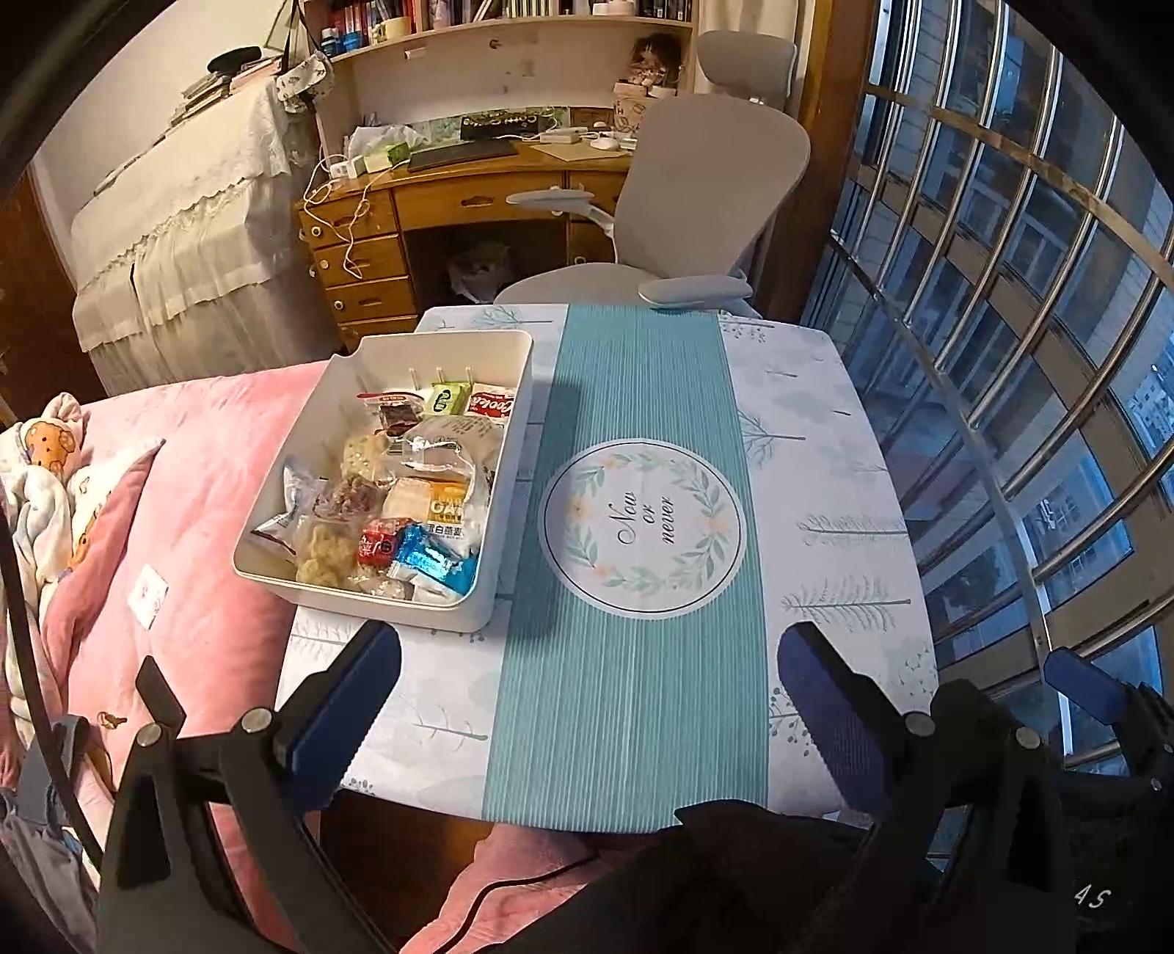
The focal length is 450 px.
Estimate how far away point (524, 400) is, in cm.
47.1
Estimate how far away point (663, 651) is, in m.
0.370
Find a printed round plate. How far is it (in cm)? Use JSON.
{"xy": [642, 528], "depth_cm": 43.8}
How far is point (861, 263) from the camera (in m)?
0.689
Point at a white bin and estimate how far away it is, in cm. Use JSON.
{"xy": [332, 415], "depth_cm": 47.1}
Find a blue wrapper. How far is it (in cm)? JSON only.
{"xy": [422, 551], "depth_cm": 34.3}
